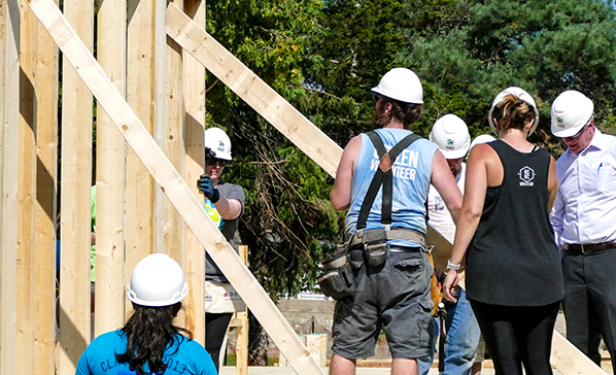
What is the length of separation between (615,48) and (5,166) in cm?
3073

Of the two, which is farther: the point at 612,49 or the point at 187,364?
the point at 612,49

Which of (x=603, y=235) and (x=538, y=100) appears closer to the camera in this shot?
(x=603, y=235)

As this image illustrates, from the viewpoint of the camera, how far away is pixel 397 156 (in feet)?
18.2

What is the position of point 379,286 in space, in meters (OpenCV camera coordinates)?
(0.34, 0.47, 5.55)

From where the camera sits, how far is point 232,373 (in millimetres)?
13627

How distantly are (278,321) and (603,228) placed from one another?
2.32 metres

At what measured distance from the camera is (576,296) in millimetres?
6527

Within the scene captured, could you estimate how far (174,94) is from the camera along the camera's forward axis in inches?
274

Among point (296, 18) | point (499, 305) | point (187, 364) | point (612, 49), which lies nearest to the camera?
point (187, 364)

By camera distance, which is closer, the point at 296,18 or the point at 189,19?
the point at 189,19

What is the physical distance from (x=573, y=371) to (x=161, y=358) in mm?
2993

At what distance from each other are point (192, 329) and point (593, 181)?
240 cm

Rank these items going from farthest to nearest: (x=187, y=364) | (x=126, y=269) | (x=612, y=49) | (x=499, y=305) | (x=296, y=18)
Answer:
(x=612, y=49) → (x=296, y=18) → (x=126, y=269) → (x=499, y=305) → (x=187, y=364)

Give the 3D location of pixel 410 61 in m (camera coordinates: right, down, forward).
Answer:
(2.99, -3.68, 34.11)

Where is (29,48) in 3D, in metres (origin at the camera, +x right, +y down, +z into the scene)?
(-1.33, -0.66, 5.61)

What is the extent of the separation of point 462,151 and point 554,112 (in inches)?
30.3

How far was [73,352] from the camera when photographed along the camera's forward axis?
19.1ft

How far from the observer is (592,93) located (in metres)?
35.1

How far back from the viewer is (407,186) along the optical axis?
5.56 metres

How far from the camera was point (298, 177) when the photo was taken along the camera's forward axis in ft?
75.8

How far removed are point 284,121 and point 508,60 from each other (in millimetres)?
29299

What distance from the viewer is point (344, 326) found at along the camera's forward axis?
5.62m
